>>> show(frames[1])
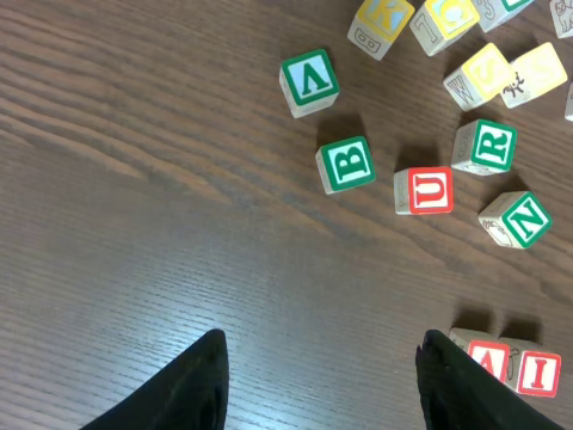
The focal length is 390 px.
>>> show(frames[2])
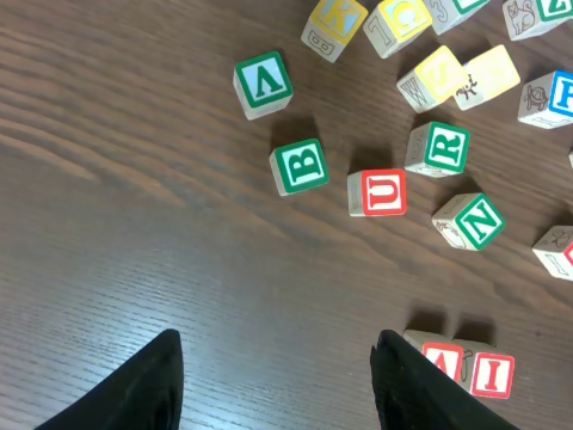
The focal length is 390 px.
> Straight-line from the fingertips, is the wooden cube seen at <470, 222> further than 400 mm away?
no
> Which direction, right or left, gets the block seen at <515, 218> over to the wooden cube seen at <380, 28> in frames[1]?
left
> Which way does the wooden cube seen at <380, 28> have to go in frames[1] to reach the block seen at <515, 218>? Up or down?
down
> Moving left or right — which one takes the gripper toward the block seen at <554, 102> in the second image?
right
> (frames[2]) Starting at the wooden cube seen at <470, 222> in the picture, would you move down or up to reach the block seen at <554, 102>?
up
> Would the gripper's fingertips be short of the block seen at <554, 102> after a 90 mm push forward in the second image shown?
yes
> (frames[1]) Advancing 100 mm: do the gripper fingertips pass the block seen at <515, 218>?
no
